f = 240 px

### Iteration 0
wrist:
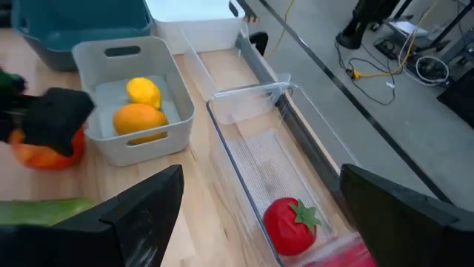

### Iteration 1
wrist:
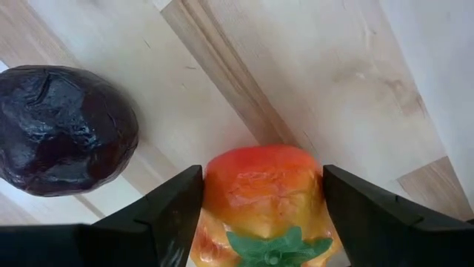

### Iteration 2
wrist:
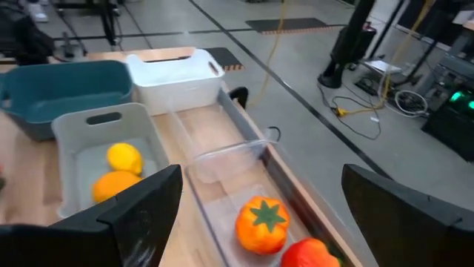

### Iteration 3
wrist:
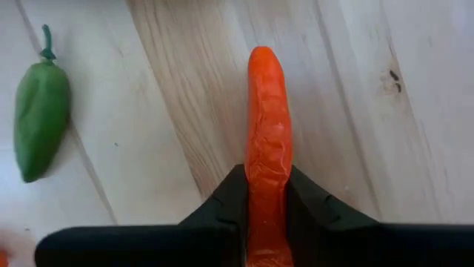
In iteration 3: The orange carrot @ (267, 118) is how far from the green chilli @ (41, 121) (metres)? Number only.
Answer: 0.096
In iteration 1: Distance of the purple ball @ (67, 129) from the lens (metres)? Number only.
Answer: 0.096
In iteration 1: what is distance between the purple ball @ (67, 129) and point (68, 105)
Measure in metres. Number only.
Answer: 0.010
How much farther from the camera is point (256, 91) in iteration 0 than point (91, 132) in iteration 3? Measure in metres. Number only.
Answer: 0.260
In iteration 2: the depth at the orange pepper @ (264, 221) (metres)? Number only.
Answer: 0.322
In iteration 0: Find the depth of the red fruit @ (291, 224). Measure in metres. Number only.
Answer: 0.279
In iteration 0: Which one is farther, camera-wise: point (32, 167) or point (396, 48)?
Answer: point (396, 48)
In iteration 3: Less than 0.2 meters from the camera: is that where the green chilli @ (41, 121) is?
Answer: Yes
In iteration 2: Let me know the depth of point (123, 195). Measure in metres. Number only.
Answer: 0.074
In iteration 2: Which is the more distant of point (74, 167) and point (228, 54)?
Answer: point (228, 54)
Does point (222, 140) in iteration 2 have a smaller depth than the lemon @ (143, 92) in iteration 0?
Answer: No
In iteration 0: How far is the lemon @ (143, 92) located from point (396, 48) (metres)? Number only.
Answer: 2.981
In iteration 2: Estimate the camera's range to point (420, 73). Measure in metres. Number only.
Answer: 2.775
